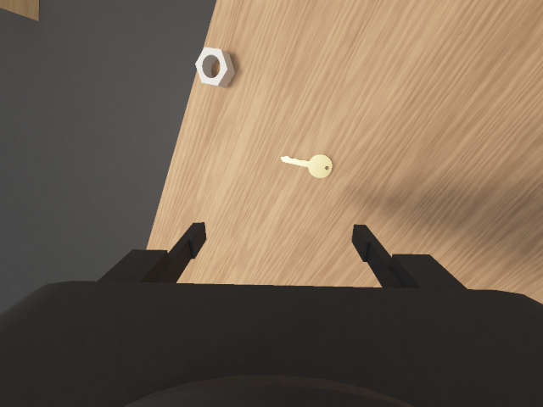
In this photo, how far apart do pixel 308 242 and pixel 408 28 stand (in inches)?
8.55

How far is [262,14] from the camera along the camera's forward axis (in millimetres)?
221

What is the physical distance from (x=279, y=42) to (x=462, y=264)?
0.28 m

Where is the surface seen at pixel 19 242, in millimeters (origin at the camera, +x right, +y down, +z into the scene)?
(-1984, 303, 1837)

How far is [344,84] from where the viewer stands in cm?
21.6

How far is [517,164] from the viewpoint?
0.633 ft

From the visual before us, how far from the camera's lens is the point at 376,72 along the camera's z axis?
0.21 meters

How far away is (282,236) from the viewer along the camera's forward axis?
0.28 m

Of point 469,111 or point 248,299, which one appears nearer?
point 248,299

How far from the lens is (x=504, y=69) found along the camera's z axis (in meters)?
0.18

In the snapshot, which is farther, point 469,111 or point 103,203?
point 103,203

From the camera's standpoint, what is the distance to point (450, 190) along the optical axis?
0.699 ft

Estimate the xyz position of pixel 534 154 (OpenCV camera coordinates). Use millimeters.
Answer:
(212, -39, 188)

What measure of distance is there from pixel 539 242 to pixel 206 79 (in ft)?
1.12

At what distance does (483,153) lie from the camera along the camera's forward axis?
19.8cm

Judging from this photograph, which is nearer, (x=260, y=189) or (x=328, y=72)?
(x=328, y=72)

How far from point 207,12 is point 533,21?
1060 millimetres
